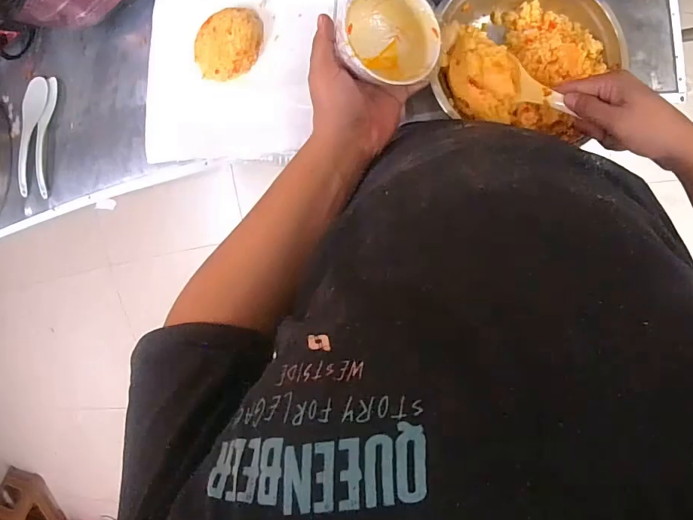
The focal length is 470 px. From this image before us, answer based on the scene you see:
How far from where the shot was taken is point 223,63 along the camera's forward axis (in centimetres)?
49.6

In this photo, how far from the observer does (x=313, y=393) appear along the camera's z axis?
0.192m

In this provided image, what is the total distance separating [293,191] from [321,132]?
5.6 centimetres

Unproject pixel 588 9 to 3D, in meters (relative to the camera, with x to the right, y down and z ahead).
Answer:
(0.241, -0.280, 0.402)

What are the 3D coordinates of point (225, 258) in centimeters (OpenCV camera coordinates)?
(-10.2, -0.1, 37.9)

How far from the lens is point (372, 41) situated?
0.417 m

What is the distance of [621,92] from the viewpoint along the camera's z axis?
0.337m

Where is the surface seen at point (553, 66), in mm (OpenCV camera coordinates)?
(210, -213, 434)

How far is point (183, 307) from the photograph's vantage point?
14.77 inches

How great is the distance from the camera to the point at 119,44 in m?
0.547

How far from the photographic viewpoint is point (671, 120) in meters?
0.309

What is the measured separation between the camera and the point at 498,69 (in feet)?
1.329

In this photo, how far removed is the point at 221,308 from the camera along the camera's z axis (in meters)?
0.366
